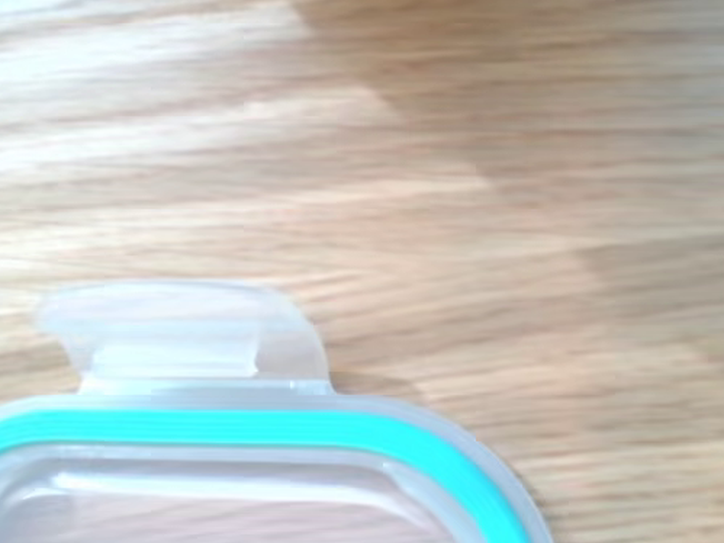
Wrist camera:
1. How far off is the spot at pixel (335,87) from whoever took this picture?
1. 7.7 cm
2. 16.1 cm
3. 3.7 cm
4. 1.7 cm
2
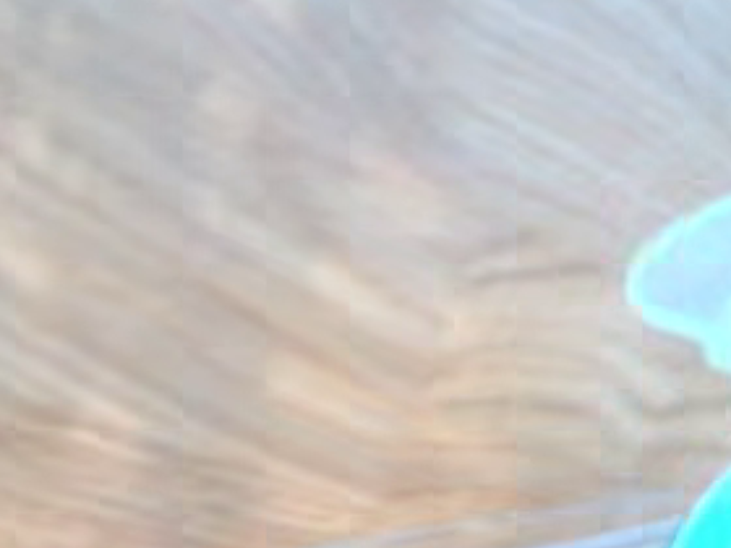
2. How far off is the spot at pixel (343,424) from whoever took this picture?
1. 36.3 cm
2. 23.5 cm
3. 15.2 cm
2
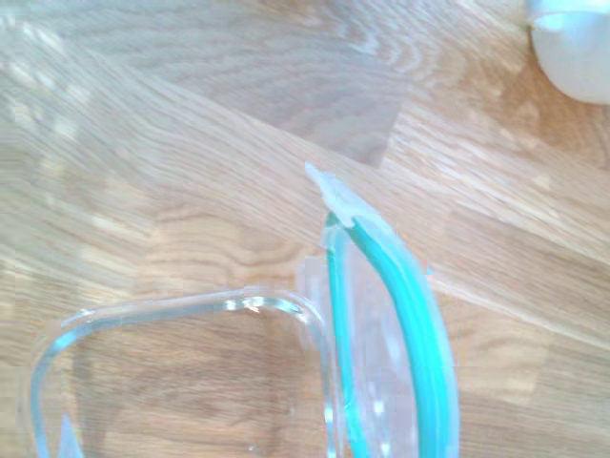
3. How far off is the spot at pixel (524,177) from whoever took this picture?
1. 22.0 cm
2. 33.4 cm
2
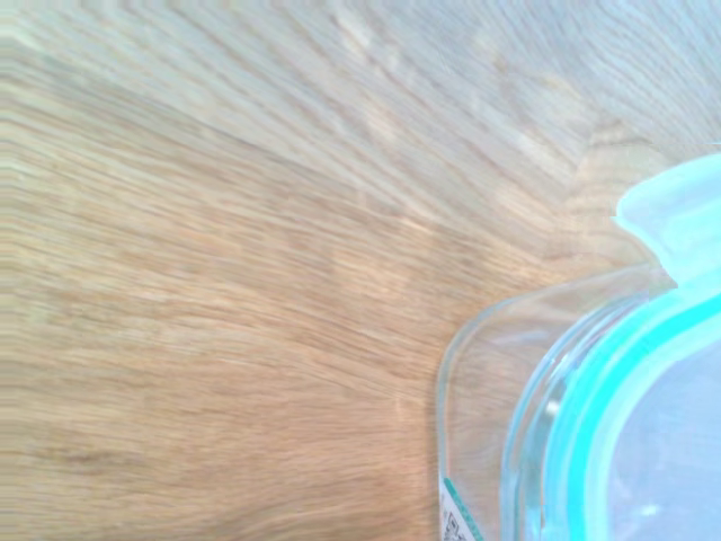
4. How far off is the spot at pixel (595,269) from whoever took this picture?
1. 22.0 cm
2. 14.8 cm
1
